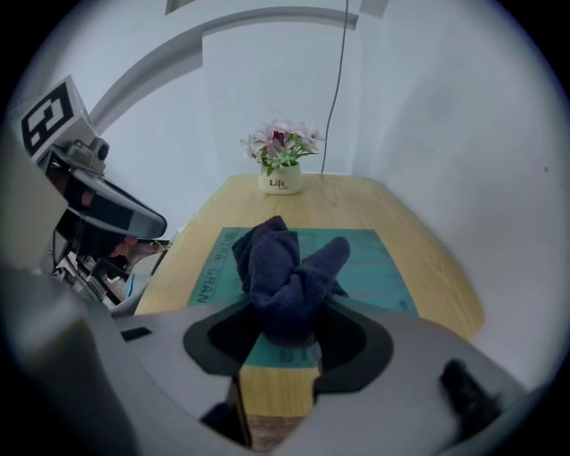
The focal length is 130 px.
What depth does the camera see the spot at (347, 292) at? Round it.
Answer:
~0.13 m.
Say whether the cloth at (285, 266) is located less than 0.2 m from the camera that shot this. (yes/no)
Answer:
Yes.
Find which of the book at (378, 266) and the spot at (264, 183) lies farther from the camera.
Answer:
The spot at (264, 183).
In terms of depth, which comes first from the camera: the spot at (401, 149) or the spot at (337, 108)?
Answer:
The spot at (401, 149).
Give the 3D distance separating the book at (378, 266) and the cloth at (285, 266). Round it.
Answer:
~0.13 m.
